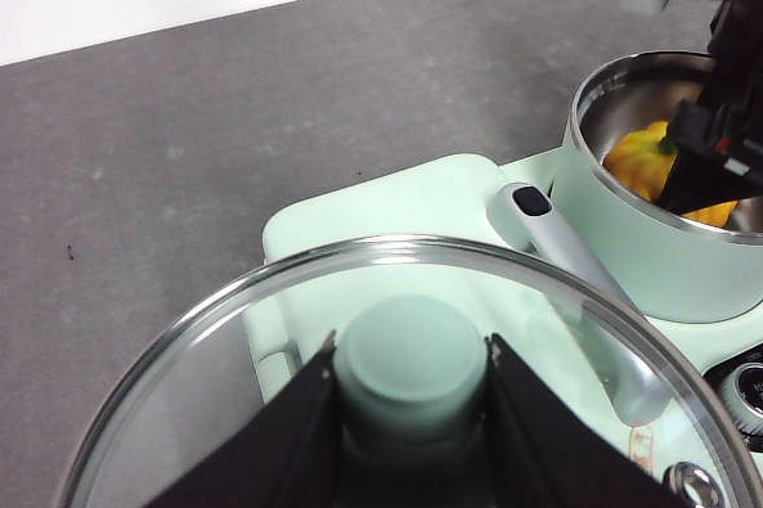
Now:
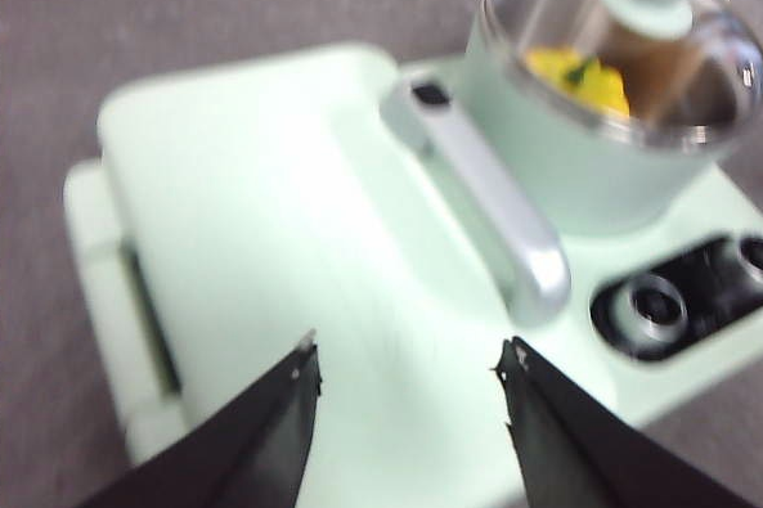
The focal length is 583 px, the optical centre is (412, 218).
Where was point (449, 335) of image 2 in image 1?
hidden
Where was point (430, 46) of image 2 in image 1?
[529, 135]
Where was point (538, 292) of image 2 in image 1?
[638, 383]
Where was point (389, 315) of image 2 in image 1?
hidden
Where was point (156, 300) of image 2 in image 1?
hidden
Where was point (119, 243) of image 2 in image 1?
[280, 338]
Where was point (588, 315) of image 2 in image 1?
hidden
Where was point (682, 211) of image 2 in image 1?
out of view
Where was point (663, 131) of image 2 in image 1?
[751, 228]
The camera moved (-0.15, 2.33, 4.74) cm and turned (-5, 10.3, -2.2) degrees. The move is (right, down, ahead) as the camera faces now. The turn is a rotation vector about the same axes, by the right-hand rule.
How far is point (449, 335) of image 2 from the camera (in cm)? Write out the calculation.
Match in image 1: hidden, so can't triangulate
Depth ≈ 24.9 cm
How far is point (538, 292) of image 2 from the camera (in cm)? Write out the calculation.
Match in image 1: (638, 383)
Lens distortion: small
With the camera's turn undone = (638, 383) rotated by (5, -10.3, 2.2) degrees = (516, 328)
Disparity in y = 328 − 292 = 36 px
Pixels from centre = 328 − 218 = 110 px
Depth = (focal length × move down − pixels from centre × move ahead) ÷ disparity = (583 × 2.33 − 110 × 4.74) ÷ 36 = (1358.39 − 521.4) ÷ 36 = 836.99 ÷ 36 = 23.2 cm
